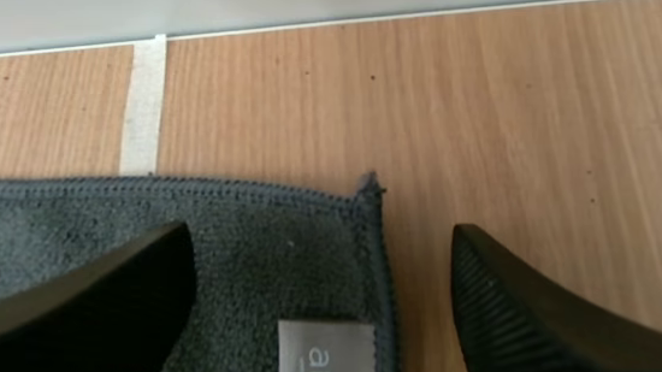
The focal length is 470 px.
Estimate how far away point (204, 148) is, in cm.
13.4
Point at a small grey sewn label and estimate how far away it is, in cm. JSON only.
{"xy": [325, 356], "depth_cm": 11.4}
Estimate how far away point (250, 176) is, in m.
0.130
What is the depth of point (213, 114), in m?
0.136
